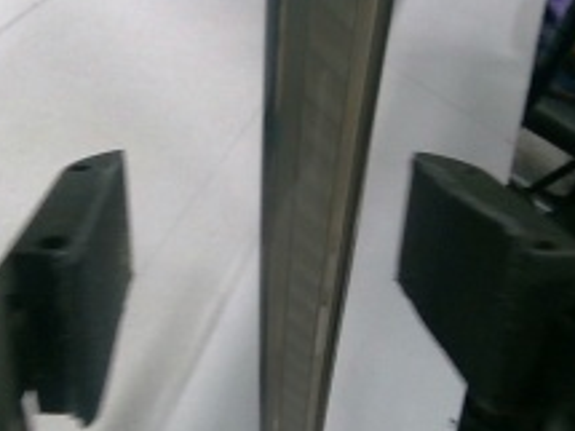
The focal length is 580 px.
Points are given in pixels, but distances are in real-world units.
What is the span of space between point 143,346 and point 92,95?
9.5 cm

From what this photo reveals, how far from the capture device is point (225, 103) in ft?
0.745

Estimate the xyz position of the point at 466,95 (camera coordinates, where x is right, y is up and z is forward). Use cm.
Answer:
(8.7, 5.9, 30.0)

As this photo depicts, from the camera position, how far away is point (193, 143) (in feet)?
0.686

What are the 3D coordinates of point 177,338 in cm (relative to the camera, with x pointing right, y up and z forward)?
(-3.2, -3.6, 16.4)

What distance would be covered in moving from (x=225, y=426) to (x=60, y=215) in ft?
0.299

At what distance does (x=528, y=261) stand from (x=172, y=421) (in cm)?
10.6

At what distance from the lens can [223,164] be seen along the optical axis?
209 mm

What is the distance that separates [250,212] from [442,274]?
0.107 meters

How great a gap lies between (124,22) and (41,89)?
5.2cm

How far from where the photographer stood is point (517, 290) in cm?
8.2

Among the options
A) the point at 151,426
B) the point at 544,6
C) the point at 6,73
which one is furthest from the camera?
the point at 544,6

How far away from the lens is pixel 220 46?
0.804 ft

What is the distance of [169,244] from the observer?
0.593 ft

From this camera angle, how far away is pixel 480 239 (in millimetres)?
91

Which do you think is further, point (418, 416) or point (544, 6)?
point (544, 6)

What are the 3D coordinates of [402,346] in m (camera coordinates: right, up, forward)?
(0.038, -0.044, 0.196)

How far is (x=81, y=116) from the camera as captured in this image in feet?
0.641

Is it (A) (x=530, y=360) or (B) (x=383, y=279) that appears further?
(B) (x=383, y=279)

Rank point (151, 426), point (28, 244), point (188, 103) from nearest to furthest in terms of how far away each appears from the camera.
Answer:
point (28, 244) < point (151, 426) < point (188, 103)

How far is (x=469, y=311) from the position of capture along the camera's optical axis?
0.307ft

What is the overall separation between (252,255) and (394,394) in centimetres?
6.3
